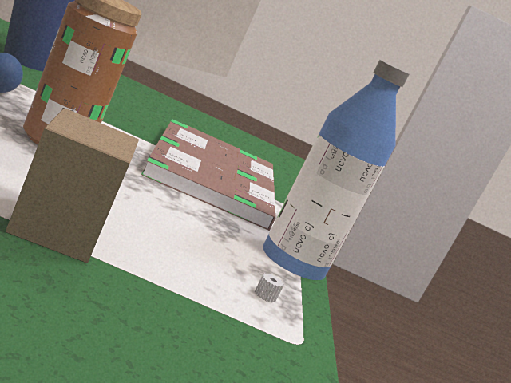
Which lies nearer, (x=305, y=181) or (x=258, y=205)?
(x=305, y=181)

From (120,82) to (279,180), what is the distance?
30.2cm

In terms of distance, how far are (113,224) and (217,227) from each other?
0.13 m

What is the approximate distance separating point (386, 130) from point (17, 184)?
0.32 m

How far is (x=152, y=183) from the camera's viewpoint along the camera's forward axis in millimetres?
711

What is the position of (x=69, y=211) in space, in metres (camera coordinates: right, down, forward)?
(-0.130, 0.014, 0.485)

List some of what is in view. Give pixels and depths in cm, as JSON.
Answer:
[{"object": "gear", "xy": [269, 287], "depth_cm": 57.0}, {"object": "book", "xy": [214, 173], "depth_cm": 77.6}]

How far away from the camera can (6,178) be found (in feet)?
1.87

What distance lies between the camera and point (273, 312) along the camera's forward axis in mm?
560

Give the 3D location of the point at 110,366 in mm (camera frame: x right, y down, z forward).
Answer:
(-83, 101, 401)

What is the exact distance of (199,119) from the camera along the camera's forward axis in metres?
1.06

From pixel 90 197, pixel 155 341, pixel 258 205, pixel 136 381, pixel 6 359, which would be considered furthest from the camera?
pixel 258 205

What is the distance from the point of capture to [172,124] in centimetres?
89.2

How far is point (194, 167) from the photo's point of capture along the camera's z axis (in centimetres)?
76.5

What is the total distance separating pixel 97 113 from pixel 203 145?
8.44 inches

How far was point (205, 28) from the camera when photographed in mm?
5869

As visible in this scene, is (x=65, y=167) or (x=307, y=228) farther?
(x=307, y=228)

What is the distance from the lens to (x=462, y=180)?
2.88m
